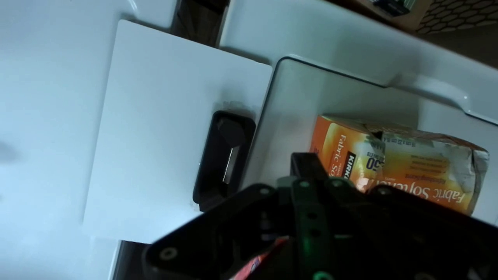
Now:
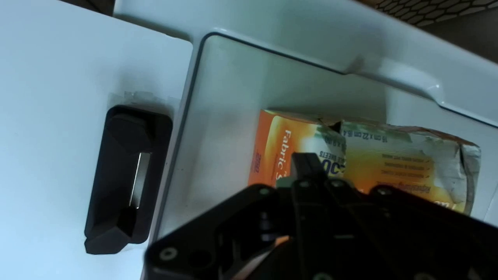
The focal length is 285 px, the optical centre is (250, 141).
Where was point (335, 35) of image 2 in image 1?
[379, 57]
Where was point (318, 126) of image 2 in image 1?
[367, 135]
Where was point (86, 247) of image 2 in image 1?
[199, 207]
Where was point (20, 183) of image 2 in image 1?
[153, 162]
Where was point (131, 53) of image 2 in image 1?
[230, 74]
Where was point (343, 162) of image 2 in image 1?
[383, 160]
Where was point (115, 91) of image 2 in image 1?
[217, 101]
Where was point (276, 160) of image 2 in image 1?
[333, 155]
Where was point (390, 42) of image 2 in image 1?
[425, 62]
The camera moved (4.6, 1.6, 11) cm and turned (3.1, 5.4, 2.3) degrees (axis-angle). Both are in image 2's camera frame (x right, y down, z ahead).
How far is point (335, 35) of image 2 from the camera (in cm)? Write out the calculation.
In image 1: (379, 57)
Lens distortion: small
Without the rotation = (379, 57) rotated by (-3.1, -5.4, -2.3) degrees = (343, 72)
Shift in y = 72 - 35 = 37 px
Pixels from centre = 72 - 141 = -69 px
Depth = (focal length * move down - pixels from centre * move ahead) / shift = (285 * 1.6 - (-69) * 11) / 37 = (456 - (-759)) / 37 = 1215 / 37 = 32.8 cm
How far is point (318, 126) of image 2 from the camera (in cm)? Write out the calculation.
In image 1: (367, 135)
Lens distortion: small
Without the rotation = (367, 135) rotated by (-3.1, -5.4, -2.3) degrees = (337, 146)
Shift in y = 146 - 126 = 20 px
Pixels from centre = 146 - 141 = 5 px
Depth = (focal length * move down - pixels from centre * move ahead) / shift = (285 * 1.6 - 5 * 11) / 20 = (456 - 55) / 20 = 401 / 20 = 20.1 cm
